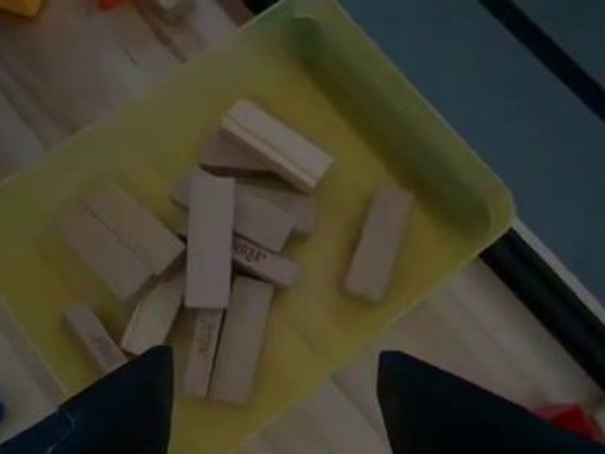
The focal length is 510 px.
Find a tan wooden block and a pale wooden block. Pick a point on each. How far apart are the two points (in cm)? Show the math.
Tan wooden block: pixel (103, 253), depth ≈ 30.3 cm
Pale wooden block: pixel (117, 209), depth ≈ 31.2 cm
Gap across the image ≈ 2.8 cm
Depth gap = 31.2 − 30.3 = 0.9 cm
Straight-line distance = √(gap across the image² + depth gap²) = √(2.8² + 0.9²) = 2.9 cm
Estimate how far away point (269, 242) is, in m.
0.302
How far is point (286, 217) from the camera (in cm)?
30.4
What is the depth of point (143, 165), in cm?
34.1
